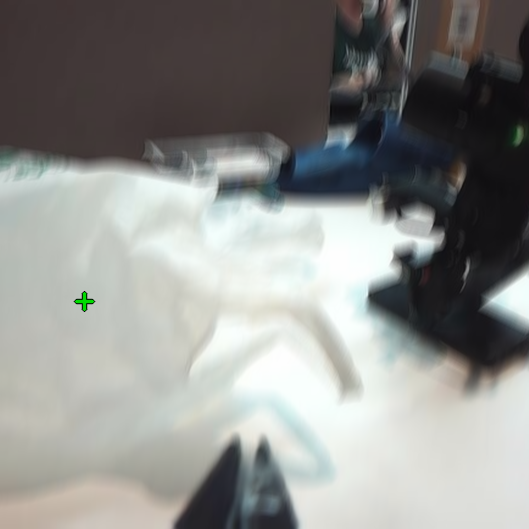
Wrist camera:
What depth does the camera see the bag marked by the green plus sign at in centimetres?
30.6 cm
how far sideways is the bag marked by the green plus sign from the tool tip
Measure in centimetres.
11.2 cm left
